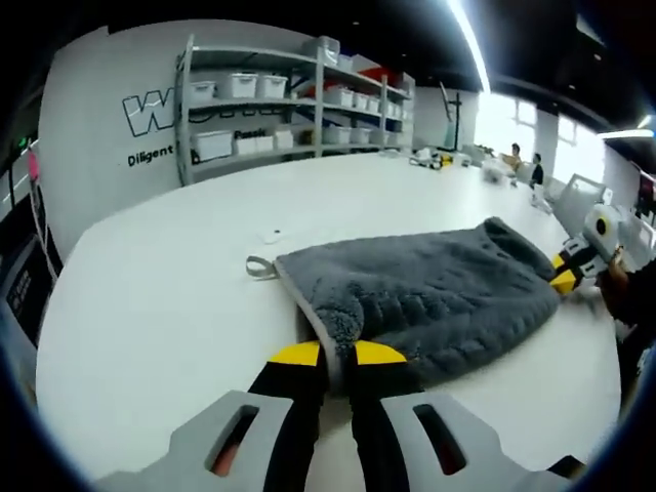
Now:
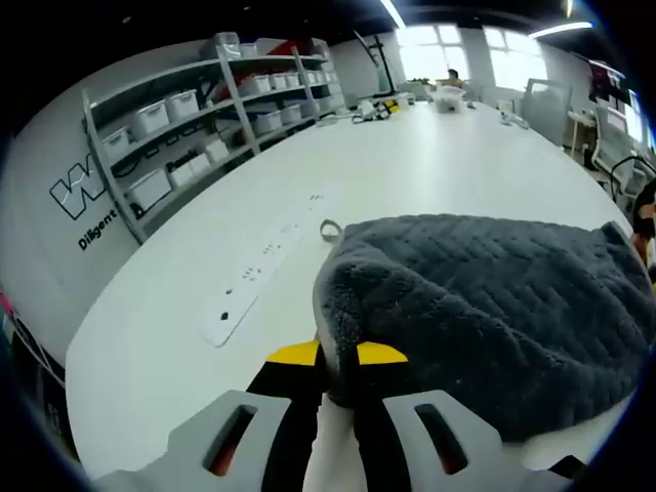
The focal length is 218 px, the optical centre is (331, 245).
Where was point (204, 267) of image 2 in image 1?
[265, 207]
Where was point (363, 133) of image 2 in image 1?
[412, 175]
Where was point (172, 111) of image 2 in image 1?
[261, 88]
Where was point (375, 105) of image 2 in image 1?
[434, 155]
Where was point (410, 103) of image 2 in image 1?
[464, 164]
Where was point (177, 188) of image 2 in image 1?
[237, 155]
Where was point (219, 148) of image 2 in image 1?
[287, 138]
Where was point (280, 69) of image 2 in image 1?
[365, 90]
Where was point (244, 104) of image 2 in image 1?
[323, 109]
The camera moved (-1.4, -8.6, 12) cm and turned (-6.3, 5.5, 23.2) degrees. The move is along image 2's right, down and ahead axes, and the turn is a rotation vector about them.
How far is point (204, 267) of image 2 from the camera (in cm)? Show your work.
In image 1: (265, 207)
Lens distortion: too large to triangulate
Estimated depth ≈ 28.5 cm
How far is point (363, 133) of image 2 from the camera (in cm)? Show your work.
In image 1: (412, 175)
Lens distortion: too large to triangulate
Estimated depth ≈ 67.8 cm
